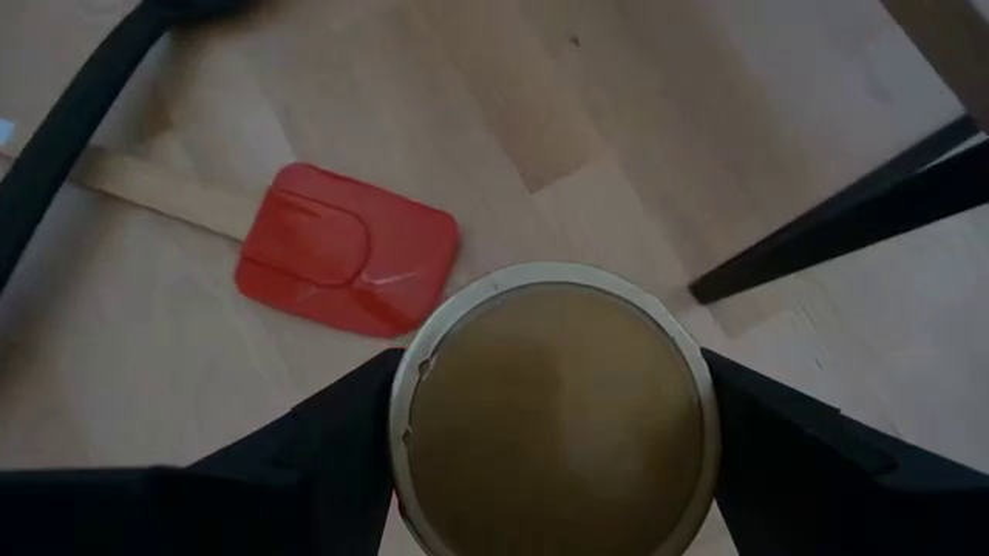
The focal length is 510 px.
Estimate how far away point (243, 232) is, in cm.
22.6
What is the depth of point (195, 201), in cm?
22.9
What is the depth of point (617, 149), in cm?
24.4
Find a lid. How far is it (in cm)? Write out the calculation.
Location: (553, 423)
Edges: (391, 409), (713, 409)
Size in the image = 713 - 391 = 322 px
True size ~ 5.6 cm
Distance from the camera = focal length * true size / size in the image = 510 * 5.6 / 322 = 8.9 cm
